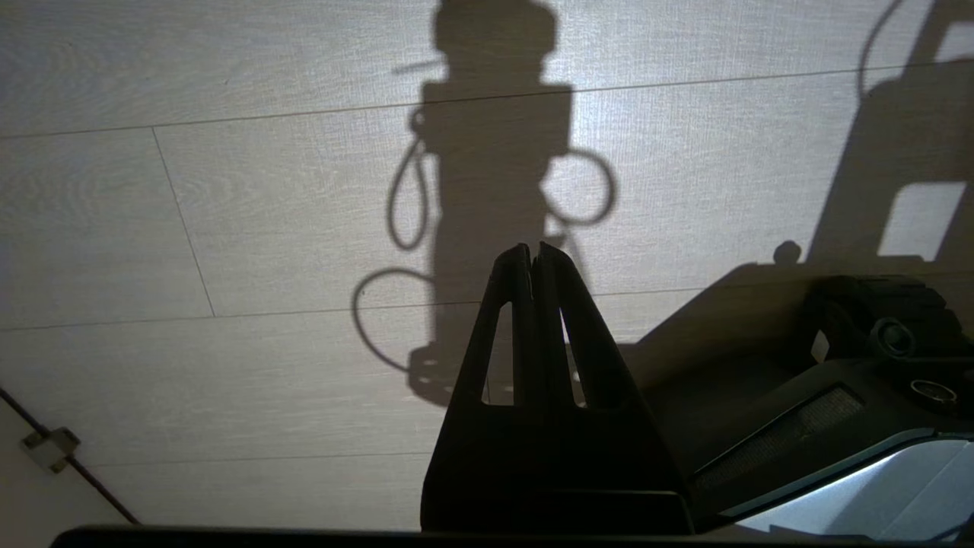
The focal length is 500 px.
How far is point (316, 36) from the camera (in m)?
0.41
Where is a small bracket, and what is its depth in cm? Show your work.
Position in the image: (52, 446)
Opposite edges: (38, 432), (67, 460)
Apparent size = √((67 - 38)² + (460 - 432)²) = 40 px
Physical size ≈ 4.6 cm
Depth = focal length · physical size / apparent size = 500 · 4.6 / 40 = 57.5 cm
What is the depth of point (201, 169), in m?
0.46
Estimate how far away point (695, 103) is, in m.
0.43
